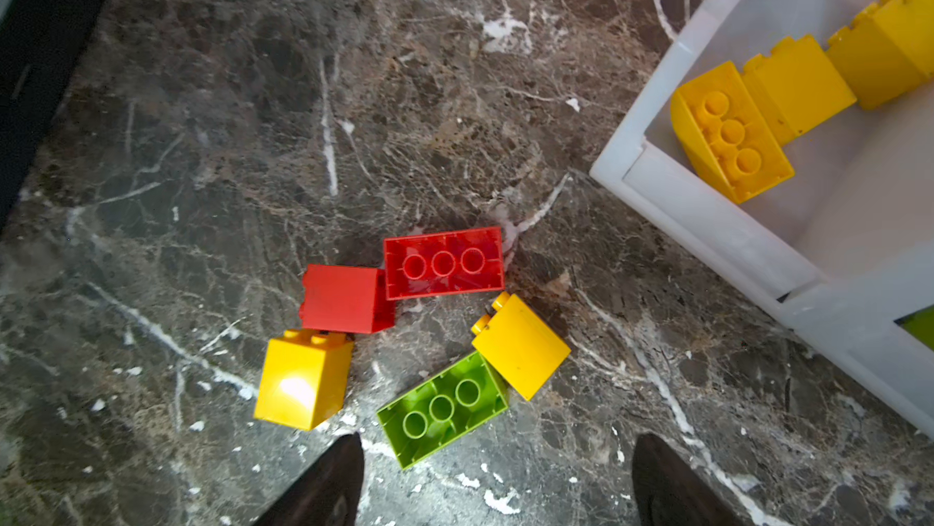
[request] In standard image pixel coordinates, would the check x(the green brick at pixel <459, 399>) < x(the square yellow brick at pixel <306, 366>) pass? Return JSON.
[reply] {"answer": "no"}
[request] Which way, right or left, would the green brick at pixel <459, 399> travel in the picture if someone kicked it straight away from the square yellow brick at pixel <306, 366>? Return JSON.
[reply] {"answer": "right"}
